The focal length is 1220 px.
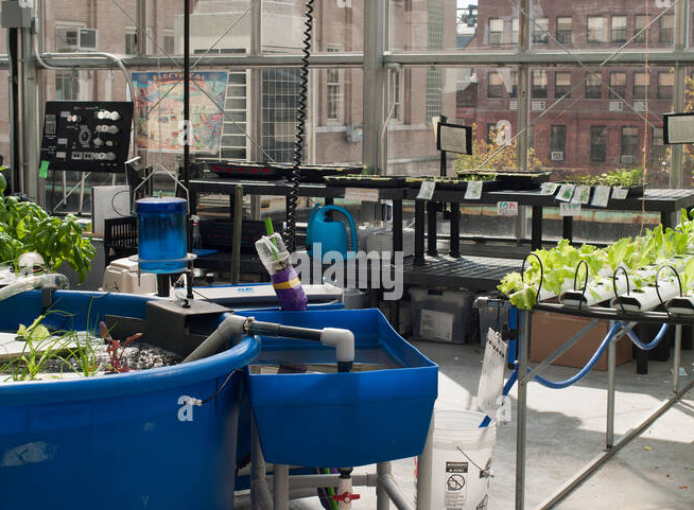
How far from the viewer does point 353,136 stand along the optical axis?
10.4 metres

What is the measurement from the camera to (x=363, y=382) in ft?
10.4

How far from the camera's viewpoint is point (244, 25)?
1039 cm

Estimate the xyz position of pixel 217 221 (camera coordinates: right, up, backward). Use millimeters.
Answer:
(-910, 236, -8548)

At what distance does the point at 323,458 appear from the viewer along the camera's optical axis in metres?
3.20

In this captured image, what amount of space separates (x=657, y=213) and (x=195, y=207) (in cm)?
329

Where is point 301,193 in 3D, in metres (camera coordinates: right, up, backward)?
(-0.31, 0.42, -8.33)

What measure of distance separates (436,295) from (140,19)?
4.43 meters

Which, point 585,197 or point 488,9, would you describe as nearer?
point 585,197

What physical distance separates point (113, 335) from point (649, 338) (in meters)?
4.49

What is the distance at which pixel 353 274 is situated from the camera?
774cm

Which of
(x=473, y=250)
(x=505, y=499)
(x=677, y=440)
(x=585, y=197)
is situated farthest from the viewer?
(x=473, y=250)

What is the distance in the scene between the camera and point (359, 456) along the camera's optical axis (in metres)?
3.21

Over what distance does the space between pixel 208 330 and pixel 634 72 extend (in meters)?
5.76

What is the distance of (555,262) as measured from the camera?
14.2ft

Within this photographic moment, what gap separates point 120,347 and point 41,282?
73 centimetres

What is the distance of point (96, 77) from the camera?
1207 cm

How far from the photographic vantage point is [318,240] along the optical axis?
7845 millimetres

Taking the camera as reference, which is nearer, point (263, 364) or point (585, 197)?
point (263, 364)

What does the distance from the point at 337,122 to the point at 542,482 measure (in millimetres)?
5971

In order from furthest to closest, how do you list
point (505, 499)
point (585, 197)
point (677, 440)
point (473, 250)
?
point (473, 250), point (585, 197), point (677, 440), point (505, 499)

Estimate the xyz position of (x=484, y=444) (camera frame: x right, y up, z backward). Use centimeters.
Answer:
(48, -67, -425)

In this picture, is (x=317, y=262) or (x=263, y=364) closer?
(x=263, y=364)
